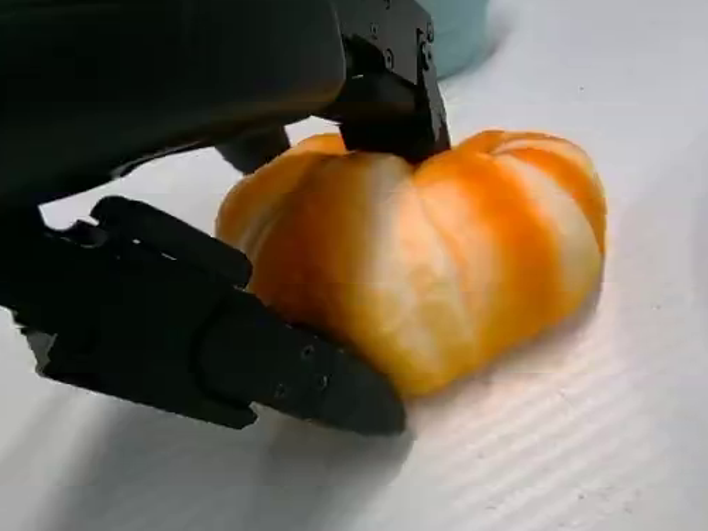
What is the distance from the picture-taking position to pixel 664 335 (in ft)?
0.395

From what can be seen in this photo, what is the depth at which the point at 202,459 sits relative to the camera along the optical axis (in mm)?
127

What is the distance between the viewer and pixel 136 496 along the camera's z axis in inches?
4.88

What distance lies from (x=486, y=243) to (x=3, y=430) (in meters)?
0.134

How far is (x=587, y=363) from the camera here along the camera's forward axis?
0.120 m

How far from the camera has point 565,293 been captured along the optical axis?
0.121 m

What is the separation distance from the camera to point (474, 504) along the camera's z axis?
105 millimetres

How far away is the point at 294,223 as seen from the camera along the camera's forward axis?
11.5 cm

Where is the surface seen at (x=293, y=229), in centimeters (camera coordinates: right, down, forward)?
(-1.2, -0.7, 11.5)

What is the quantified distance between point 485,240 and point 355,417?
0.044 m

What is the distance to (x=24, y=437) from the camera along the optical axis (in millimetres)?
145

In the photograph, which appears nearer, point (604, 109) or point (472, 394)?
point (472, 394)

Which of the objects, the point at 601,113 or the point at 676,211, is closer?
the point at 676,211

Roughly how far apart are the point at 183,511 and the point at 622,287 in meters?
0.110

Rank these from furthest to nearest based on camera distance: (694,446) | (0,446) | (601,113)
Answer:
(601,113) → (0,446) → (694,446)

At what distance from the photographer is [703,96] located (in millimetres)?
177

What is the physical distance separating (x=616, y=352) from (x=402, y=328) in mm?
49

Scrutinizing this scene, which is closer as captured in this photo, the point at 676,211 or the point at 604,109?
the point at 676,211

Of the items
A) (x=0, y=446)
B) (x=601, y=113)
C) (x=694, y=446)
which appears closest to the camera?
(x=694, y=446)

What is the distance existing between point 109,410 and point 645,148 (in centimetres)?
16.8

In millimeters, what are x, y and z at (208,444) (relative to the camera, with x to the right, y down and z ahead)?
(-33, 41, 129)

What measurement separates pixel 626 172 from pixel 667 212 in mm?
20

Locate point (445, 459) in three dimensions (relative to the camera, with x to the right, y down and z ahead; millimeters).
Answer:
(18, 39, 113)
